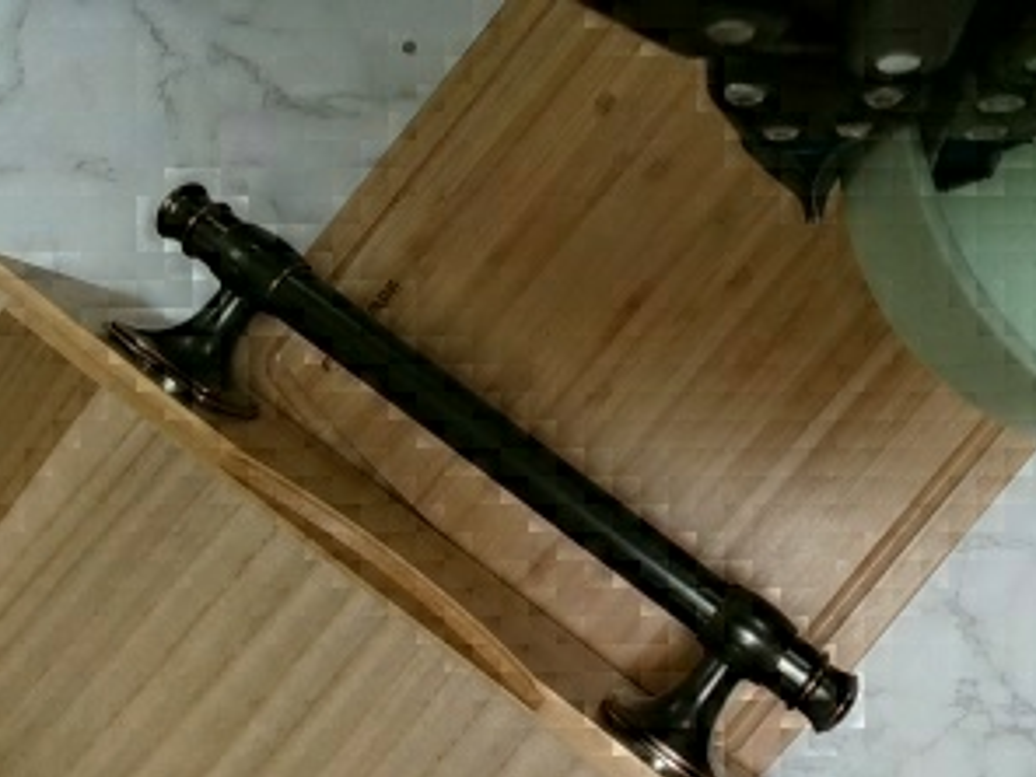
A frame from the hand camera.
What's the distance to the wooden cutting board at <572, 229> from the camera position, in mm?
470mm.
